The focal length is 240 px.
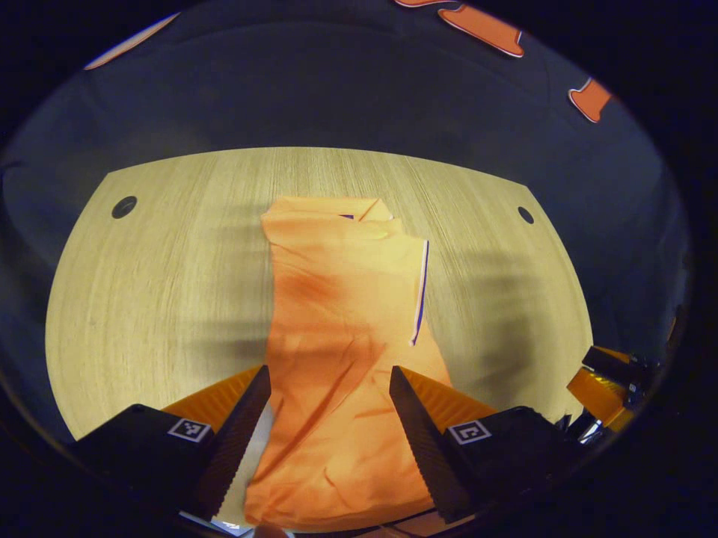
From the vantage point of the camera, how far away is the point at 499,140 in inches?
14.50

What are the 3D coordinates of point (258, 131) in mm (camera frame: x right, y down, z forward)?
(-168, -279, 330)

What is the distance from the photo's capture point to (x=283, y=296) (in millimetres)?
256

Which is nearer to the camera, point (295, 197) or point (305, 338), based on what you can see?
point (305, 338)

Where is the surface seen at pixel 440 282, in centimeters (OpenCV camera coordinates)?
(11.2, 2.0, 31.4)

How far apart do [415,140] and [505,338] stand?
422mm

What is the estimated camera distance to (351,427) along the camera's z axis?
0.197 metres

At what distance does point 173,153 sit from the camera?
306 mm

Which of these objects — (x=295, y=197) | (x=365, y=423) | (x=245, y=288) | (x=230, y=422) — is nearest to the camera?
(x=230, y=422)

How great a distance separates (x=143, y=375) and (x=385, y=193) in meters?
0.464

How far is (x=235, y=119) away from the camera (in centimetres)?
28.8

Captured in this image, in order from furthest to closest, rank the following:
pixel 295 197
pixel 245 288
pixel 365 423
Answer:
1. pixel 295 197
2. pixel 245 288
3. pixel 365 423

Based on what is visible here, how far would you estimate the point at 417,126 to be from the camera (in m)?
0.359

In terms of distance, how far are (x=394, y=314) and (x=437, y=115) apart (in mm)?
391

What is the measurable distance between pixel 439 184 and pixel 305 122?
28.1 centimetres

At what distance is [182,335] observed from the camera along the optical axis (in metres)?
0.205

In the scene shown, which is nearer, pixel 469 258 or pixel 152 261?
pixel 152 261

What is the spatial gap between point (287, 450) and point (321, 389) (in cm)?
8.9

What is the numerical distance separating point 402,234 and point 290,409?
285mm

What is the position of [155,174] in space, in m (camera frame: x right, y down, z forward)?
(-0.399, -0.226, 0.314)

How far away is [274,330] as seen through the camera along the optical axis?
0.772 ft

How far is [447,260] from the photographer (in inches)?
13.22
